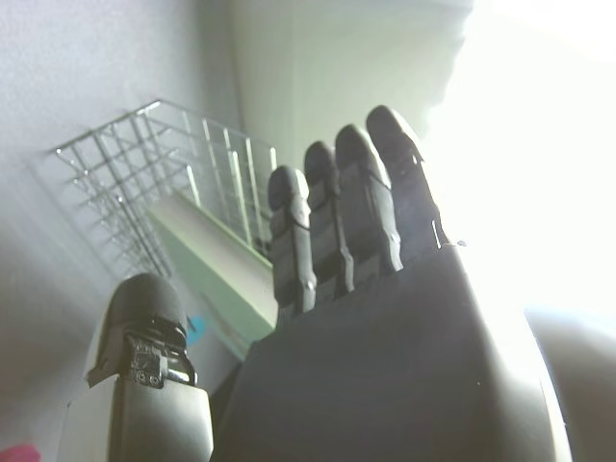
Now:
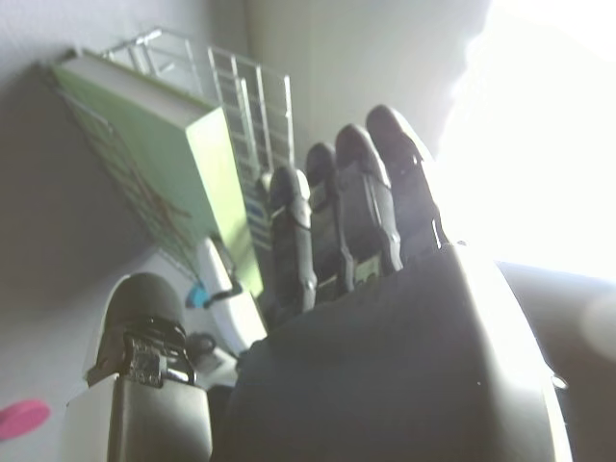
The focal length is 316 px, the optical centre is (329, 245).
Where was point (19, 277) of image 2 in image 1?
[20, 328]
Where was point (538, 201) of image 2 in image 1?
[505, 242]
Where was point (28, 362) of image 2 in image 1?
[22, 409]
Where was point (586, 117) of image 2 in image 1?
[539, 172]
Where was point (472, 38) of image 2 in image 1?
[435, 107]
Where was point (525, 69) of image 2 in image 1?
[482, 132]
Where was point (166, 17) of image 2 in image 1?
[166, 92]
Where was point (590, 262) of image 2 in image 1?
[558, 296]
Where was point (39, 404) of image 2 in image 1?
[31, 450]
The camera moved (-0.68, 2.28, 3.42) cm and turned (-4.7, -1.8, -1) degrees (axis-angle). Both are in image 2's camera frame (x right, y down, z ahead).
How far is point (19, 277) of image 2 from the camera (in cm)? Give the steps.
Match in image 1: (20, 328)
Lens distortion: small
Corrected for the turn = (20, 328) rotated by (4.7, 1.8, 1) degrees = (43, 294)
Parallax in x = 43 - 19 = 24 px
Pixels from centre = 43 - 329 = -286 px
Depth = (focal length * move right - pixels from centre * move ahead) / parallax = (316 * (-0.68) - (-286) * 3.42) / 24 = (-214.88 - (-978.12)) / 24 = 763.24 / 24 = 31.8 cm
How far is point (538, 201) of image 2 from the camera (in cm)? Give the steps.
Match in image 1: (505, 242)
Lens distortion: small
Corrected for the turn = (505, 242) rotated by (4.7, 1.8, 1) degrees = (519, 219)
Parallax in x = 519 - 538 = -19 px
Pixels from centre = 519 - 329 = 190 px
Depth = (focal length * move right - pixels from centre * move ahead) / parallax = (316 * (-0.68) - 190 * 3.42) / (-19) = (-214.88 - 649.8) / (-19) = -864.68 / (-19) = 45.5 cm
